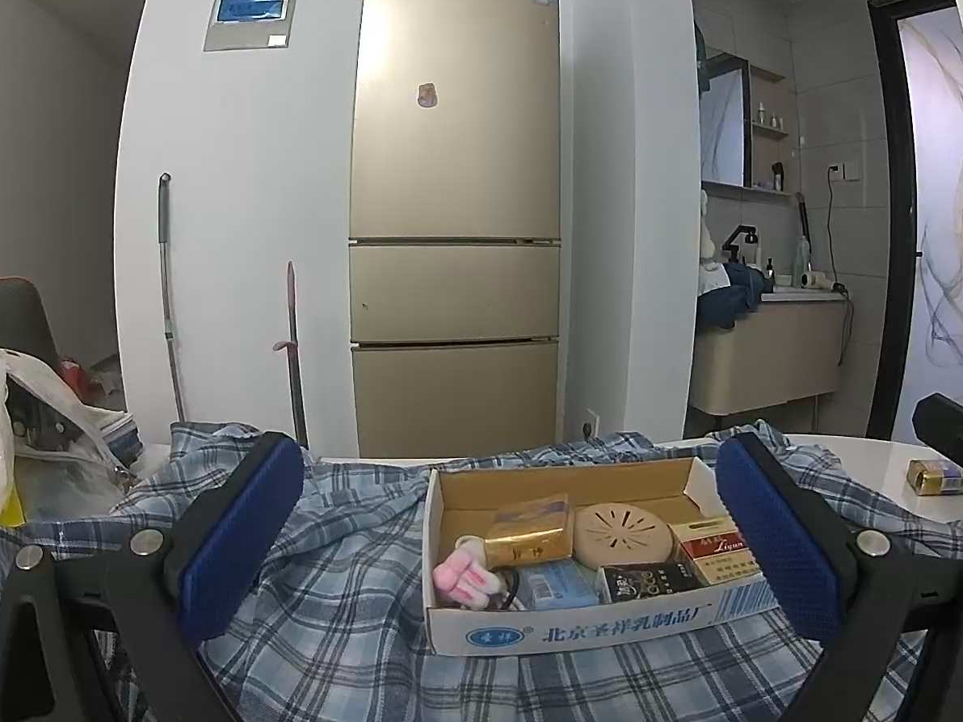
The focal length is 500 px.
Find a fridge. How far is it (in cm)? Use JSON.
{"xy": [455, 160], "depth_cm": 116.1}
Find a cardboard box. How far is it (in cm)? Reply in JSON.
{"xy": [679, 492], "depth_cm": 42.2}
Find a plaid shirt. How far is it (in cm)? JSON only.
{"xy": [325, 659], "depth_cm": 21.1}
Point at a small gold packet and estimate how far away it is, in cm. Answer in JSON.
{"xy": [536, 531], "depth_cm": 28.4}
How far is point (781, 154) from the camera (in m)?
2.054
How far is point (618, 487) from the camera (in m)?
0.416
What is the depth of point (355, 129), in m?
1.090
